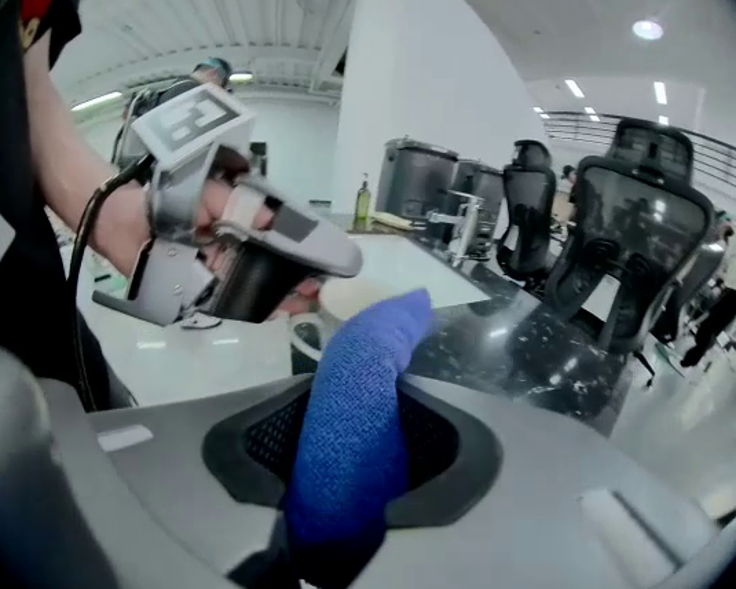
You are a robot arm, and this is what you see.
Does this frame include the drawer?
nope
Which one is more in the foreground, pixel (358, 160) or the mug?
Going with the mug.
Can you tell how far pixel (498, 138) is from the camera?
Looks like 188 centimeters.
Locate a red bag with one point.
No red bag in view, so I can't say.
